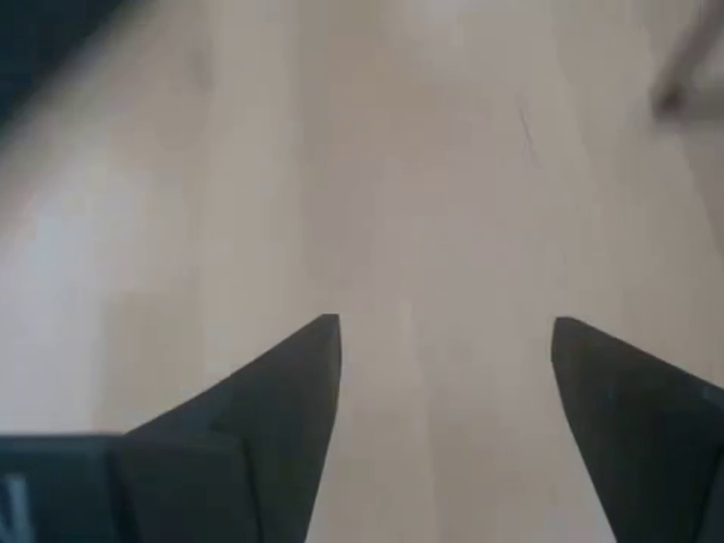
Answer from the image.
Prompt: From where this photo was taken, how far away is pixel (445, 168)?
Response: 241 mm.

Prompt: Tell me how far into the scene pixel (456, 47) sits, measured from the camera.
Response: 264 mm.

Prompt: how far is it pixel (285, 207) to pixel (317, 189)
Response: 18 mm.

